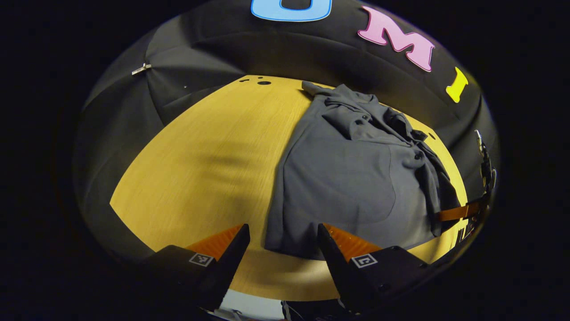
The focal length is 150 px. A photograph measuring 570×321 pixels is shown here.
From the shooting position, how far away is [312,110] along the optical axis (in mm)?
307

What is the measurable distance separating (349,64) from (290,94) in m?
0.301

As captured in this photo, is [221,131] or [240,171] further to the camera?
[221,131]

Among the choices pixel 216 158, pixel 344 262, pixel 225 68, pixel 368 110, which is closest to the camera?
pixel 344 262

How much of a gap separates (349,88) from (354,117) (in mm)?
326

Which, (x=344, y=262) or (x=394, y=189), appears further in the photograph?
(x=394, y=189)

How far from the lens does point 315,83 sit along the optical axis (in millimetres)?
539

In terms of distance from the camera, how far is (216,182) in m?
0.185

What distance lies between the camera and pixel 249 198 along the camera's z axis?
17.5cm

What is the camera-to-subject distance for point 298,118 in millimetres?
311

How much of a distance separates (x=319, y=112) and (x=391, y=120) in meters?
0.212

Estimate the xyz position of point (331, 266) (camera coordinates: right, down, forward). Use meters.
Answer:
(0.036, 0.090, 0.078)

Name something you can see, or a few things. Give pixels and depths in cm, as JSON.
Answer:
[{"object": "yellow wooden table", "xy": [200, 165], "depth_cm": 20.1}, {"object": "grey garment", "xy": [347, 178], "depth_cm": 20.2}]

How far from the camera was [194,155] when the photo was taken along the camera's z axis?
8.31 inches

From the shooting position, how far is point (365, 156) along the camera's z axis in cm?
23.2

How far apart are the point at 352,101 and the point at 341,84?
0.964ft

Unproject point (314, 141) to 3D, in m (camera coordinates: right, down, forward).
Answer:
(0.055, -0.046, 0.254)

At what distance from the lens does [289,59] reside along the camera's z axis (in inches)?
17.07
